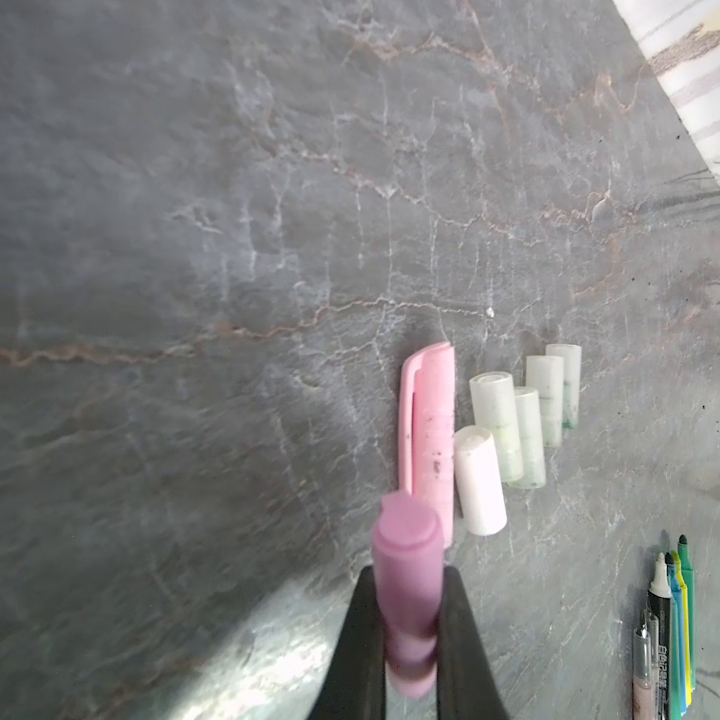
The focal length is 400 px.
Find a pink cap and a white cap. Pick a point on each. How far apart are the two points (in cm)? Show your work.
Pink cap: pixel (405, 533), depth ≈ 6.6 cm
White cap: pixel (477, 461), depth ≈ 13.2 cm
Gap in the image plane ≈ 2.3 cm
Depth gap = 13.2 − 6.6 = 6.6 cm
Straight-line distance = √(gap in the image plane² + depth gap²) = √(2.3² + 6.6²) = 7.0 cm
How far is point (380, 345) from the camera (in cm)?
11.9
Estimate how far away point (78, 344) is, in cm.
7.1
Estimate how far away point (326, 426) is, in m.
0.106
